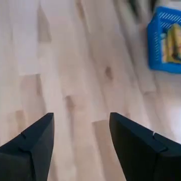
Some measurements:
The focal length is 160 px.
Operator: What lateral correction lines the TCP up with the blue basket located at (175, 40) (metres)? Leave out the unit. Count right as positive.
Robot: 0.250
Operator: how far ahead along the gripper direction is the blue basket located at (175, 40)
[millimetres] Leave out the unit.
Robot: 323
